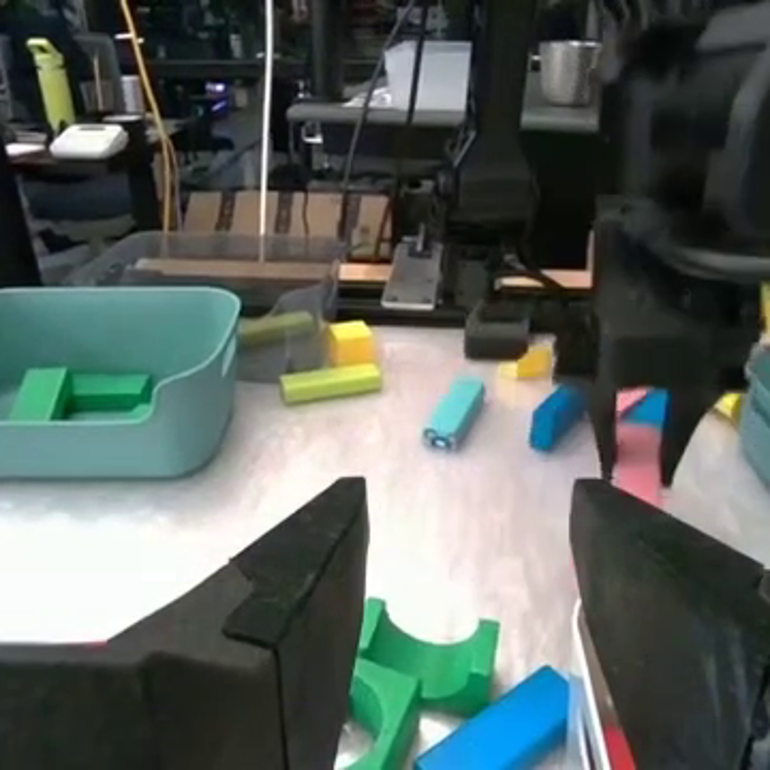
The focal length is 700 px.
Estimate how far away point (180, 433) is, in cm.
41.4
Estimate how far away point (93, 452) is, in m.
0.412
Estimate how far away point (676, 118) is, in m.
0.248
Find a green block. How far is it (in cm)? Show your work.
Position in the image: (345, 381)
Edge pixels: (283, 390), (379, 376)
Span in the image = √((379 - 283)² + (390 - 376)²) = 97 px
Real span ≈ 7.2 cm
Distance = focal length × real span / span in the image = 700 × 7.2 / 97 = 52.0 cm
